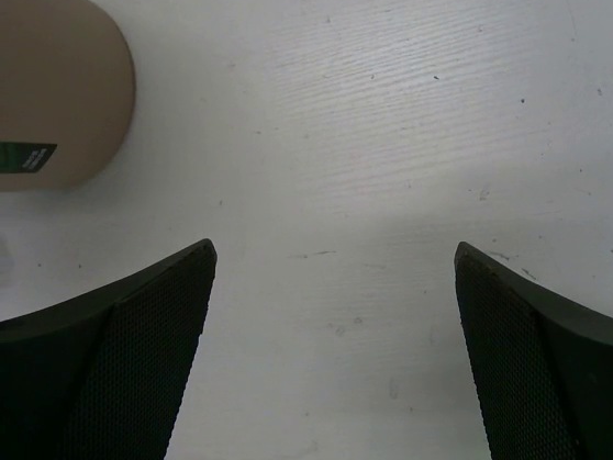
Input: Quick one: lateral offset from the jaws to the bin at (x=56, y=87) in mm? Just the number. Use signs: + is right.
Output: -172
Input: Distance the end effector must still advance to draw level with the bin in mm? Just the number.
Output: 133
